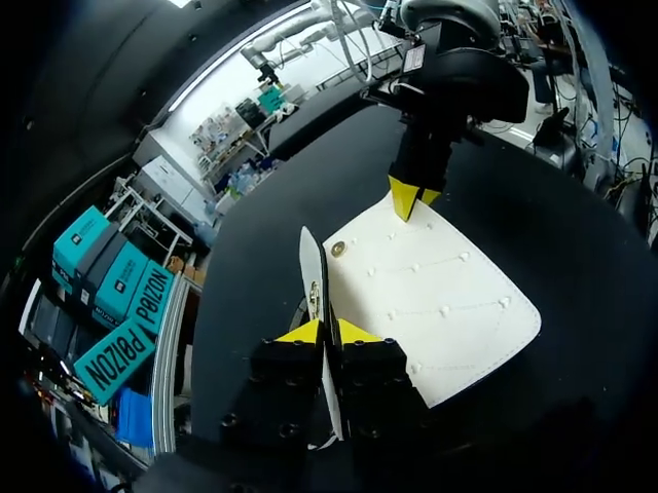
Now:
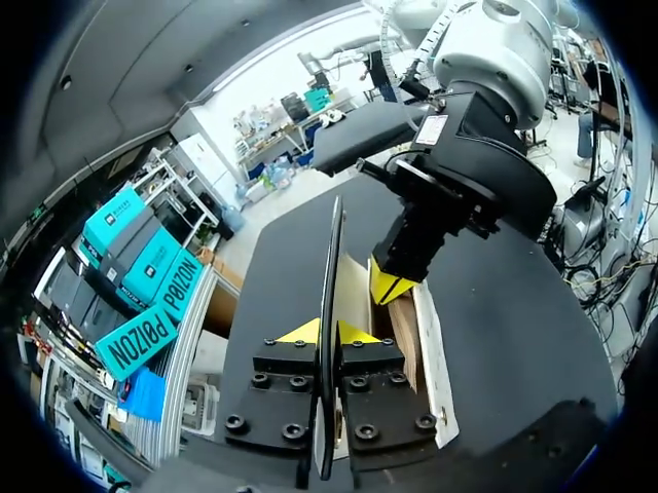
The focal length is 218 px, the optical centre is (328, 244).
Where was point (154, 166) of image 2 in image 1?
[121, 195]
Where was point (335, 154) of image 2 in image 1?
[291, 135]
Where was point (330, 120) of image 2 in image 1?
[284, 114]
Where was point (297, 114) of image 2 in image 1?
[254, 119]
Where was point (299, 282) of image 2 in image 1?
[256, 252]
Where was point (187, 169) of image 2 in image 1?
[154, 193]
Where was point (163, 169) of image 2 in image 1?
[130, 197]
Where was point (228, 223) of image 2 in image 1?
[202, 239]
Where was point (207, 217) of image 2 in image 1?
[180, 237]
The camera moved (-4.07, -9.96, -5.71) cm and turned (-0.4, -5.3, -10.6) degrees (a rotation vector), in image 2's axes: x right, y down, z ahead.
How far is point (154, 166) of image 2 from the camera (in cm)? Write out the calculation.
Match in image 1: (121, 195)
Lens distortion: too large to triangulate
Estimated depth: about 256.7 cm
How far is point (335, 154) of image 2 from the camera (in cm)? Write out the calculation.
Match in image 1: (291, 135)
Lens distortion: too large to triangulate
Estimated depth: about 106.1 cm
